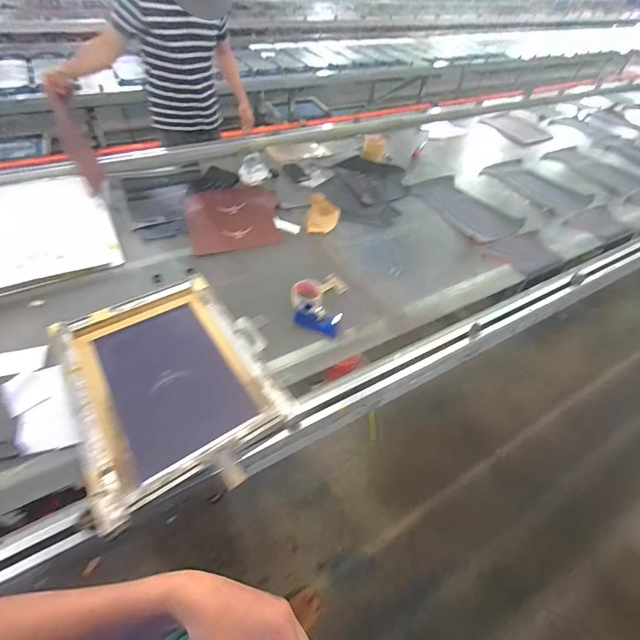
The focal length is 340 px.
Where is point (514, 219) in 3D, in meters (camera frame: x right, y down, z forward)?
(0.756, -0.393, 1.322)

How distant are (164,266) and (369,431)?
1.090 m

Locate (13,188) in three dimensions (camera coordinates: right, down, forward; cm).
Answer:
(-107.4, -45.9, 118.7)

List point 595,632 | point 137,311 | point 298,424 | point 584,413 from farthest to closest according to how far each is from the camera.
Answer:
point 584,413
point 595,632
point 137,311
point 298,424

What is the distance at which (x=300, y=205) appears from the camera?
134.0 centimetres

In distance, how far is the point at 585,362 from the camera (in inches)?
72.49

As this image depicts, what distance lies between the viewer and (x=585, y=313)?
6.458 ft

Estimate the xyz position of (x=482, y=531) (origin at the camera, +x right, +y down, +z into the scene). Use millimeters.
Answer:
(602, 786, 1257)

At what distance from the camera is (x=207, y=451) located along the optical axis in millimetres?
663

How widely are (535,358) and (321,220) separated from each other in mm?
1443

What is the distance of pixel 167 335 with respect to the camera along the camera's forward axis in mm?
899

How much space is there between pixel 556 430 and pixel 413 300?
1.193 metres

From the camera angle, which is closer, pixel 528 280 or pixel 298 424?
pixel 298 424

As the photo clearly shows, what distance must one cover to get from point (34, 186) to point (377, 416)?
5.260 ft

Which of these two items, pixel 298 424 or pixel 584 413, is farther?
pixel 584 413

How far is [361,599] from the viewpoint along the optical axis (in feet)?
3.734

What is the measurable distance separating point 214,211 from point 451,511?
1.449 metres

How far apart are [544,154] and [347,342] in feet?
5.278

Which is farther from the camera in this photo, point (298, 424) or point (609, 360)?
point (609, 360)

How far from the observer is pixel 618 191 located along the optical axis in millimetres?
1527

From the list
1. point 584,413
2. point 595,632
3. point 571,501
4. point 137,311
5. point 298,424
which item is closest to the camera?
point 298,424

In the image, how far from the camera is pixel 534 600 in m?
1.137

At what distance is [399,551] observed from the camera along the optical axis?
1221 millimetres
